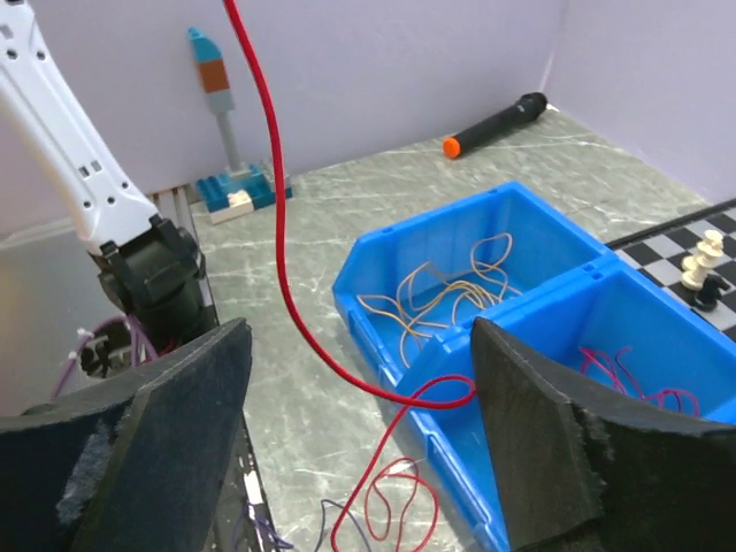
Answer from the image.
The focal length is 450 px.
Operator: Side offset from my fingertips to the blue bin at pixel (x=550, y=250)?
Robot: Estimate: 19.0 centimeters to the right.
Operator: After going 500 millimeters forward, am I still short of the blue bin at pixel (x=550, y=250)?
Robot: No
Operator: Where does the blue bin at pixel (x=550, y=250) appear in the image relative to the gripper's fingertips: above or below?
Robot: The blue bin at pixel (x=550, y=250) appears above the gripper's fingertips in the image.
